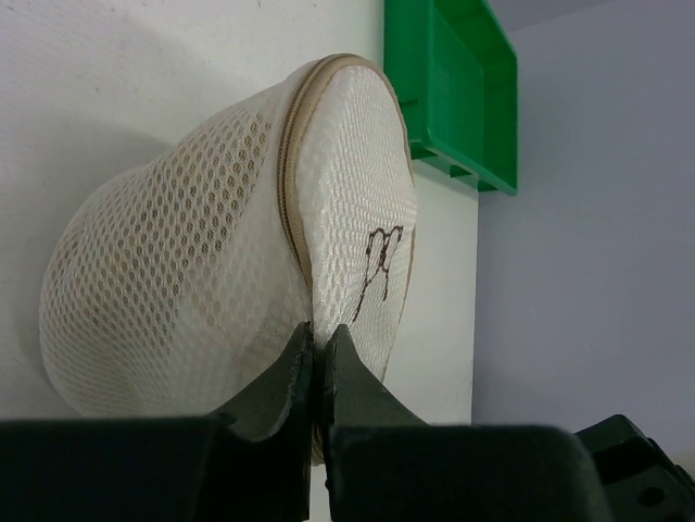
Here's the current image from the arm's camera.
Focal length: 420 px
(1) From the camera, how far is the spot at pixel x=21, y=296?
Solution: 19.3 cm.
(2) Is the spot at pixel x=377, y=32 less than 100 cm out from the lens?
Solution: Yes.
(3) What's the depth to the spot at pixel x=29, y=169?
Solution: 19.6 cm.
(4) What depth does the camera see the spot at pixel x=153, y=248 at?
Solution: 15.2 cm.
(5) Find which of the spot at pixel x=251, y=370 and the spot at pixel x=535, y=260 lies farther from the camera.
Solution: The spot at pixel x=535, y=260.
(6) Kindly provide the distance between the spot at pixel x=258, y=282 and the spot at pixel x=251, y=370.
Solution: 3.1 cm.
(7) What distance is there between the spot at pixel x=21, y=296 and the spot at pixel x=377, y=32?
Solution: 41.4 cm.
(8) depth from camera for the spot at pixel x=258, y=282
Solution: 13.3 cm.
